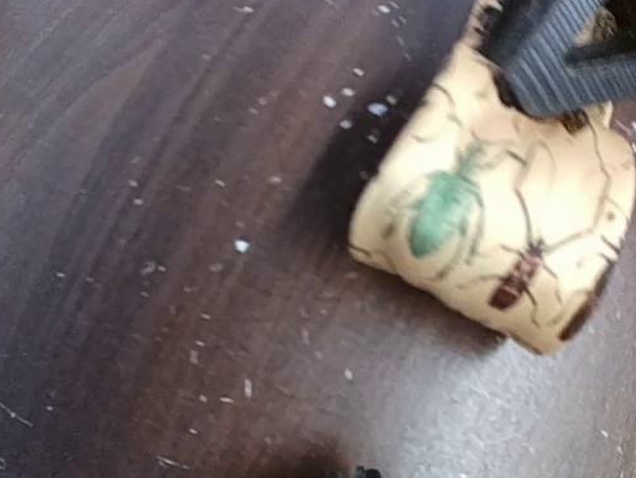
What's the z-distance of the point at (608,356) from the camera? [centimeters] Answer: 11
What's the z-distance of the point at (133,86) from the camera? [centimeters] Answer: 14
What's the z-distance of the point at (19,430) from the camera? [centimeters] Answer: 10
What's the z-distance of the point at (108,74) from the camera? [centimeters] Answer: 14
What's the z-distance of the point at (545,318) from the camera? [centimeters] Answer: 8
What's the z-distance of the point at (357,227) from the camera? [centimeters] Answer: 9
